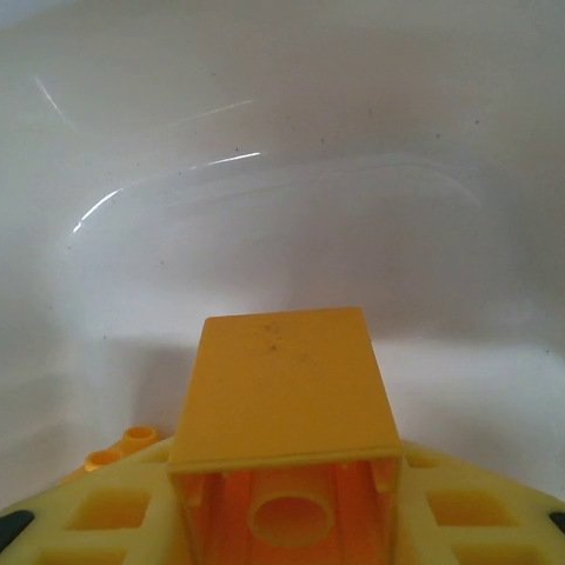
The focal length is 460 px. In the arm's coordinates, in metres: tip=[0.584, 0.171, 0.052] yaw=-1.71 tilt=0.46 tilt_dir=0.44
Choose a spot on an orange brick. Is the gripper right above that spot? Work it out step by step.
Orange brick: pixel (285, 394)
Spot straight below the gripper: (294, 462)
Offset right in the image ≈ 0.002 m
Offset up in the image ≈ 0.019 m
Image right, in the arm's axes = (cos(yaw), sin(yaw)) = (cos(-1.71), sin(-1.71)) = (-0.139, -0.990)
Image up, in the arm's axes = (-sin(yaw), cos(yaw)) = (0.990, -0.139)
Move = offset right × image right + offset up × image up = 0.002 × (-0.139, -0.990) + 0.019 × (0.990, -0.139) = (0.019, -0.005) m
Goal = tip + move = (0.584, 0.171) + (0.019, -0.005) = (0.603, 0.166) m
Distance to move = √(0.019² + (-0.005)²) = 0.01965 m
Lined up (within 0.02 m)? 0.01965 < 0.02, so yes
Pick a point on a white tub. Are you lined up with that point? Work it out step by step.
White tub: pixel (291, 177)
Spot straight below the gripper: (294, 462)
Offset right in the image ≈ -0.008 m
Offset up in the image ≈ 0.062 m
Image right, in the arm's axes = (cos(yaw), sin(yaw)) = (cos(-1.71), sin(-1.71)) = (-0.139, -0.990)
Image up, in the arm's axes = (-sin(yaw), cos(yaw)) = (0.990, -0.139)
Move = offset right × image right + offset up × image up = -0.008 × (-0.139, -0.990) + 0.062 × (0.990, -0.139) = (0.062, -0.001) m
Goal = tip + move = (0.584, 0.171) + (0.062, -0.001) = (0.646, 0.170) m
Distance to move = √(0.062² + (-0.001)²) = 0.062 m
Lined up (within 0.02 m)? 0.062 ≥ 0.02, so no
